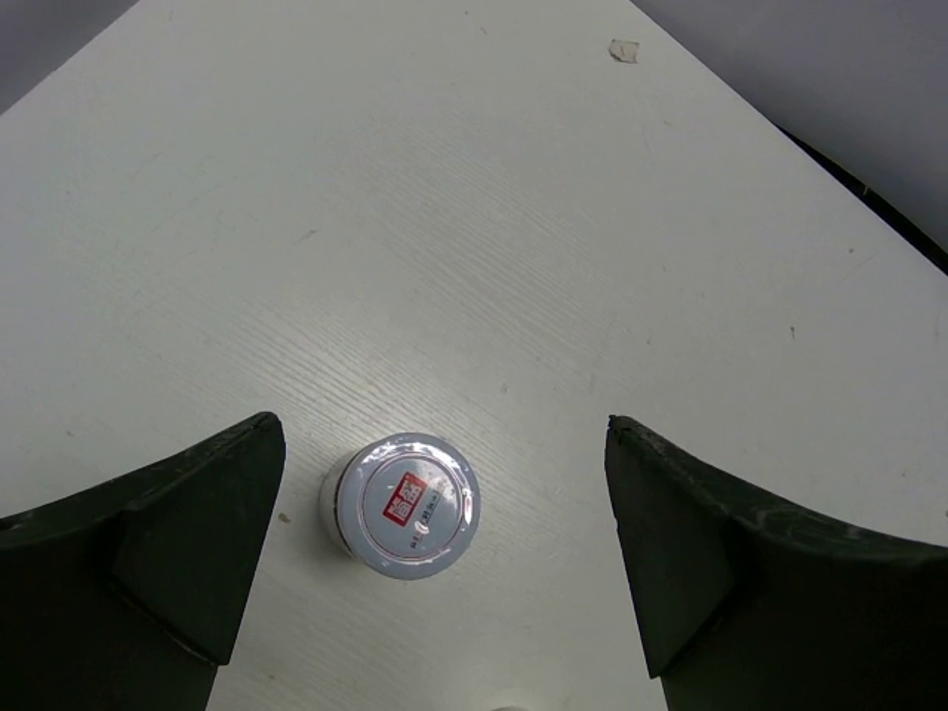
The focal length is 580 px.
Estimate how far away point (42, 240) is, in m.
0.306
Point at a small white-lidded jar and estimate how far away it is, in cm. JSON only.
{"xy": [403, 504], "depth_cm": 24.3}
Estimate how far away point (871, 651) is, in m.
0.054
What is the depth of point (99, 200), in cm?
31.9
